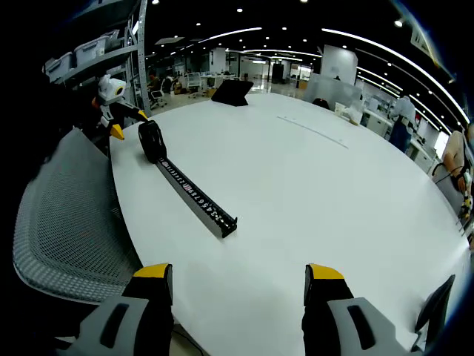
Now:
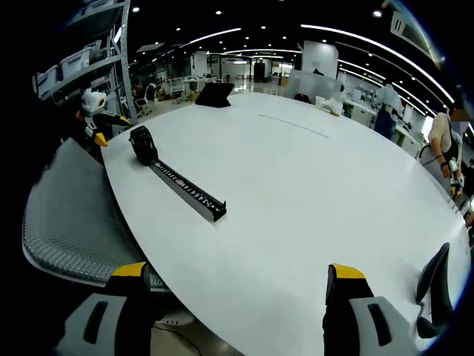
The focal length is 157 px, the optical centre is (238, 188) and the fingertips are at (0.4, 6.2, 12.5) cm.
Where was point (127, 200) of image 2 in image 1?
[130, 201]
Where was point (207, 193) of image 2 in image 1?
[217, 205]
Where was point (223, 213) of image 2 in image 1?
[233, 229]
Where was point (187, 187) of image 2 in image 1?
[195, 194]
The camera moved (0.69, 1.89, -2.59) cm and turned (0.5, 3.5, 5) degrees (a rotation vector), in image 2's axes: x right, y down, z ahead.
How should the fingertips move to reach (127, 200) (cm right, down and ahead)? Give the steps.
Same point in image 1: (130, 201)
Lens distortion: too large to triangulate
Estimated depth ≈ 24.4 cm
Right of the camera ≈ -21.2 cm
Down from the camera ≈ 2.4 cm
From the fingertips = (right, down, depth) - fingertips = (-21.2, 2.4, 24.4) - (0.4, 6.2, 12.5) = (-21.6, -3.8, 11.9) cm
Is that point where the fingertips would close? no
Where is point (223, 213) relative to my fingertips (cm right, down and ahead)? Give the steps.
Same point in image 1: (233, 229)
Lens distortion: small
With the camera's turn undone = (233, 229) rotated by (-0.5, -3.5, -5) degrees = (227, 231)
Disparity in y = 231 - 213 = 18 px
Pixels from centre = 231 - 188 = 43 px
Depth = (focal length * move down - pixels from centre * move ahead) / disparity = (157 * 1.89 - 43 * (-2.59)) / 18 = (296.73 - (-111.37)) / 18 = 408.1 / 18 = 22.7 cm
Right of the camera = (x - centre x) * depth / focal length = (223 - 238) * 22.7 / 157 = -2.2 cm
Down from the camera = (y - centre y) * depth / focal length = (213 - 188) * 22.7 / 157 = 3.6 cm
From the fingertips = (right, down, depth) - fingertips = (-2.2, 3.6, 22.7) - (0.4, 6.2, 12.5) = (-2.6, -2.6, 10.2) cm
Is that point where the fingertips would close? no
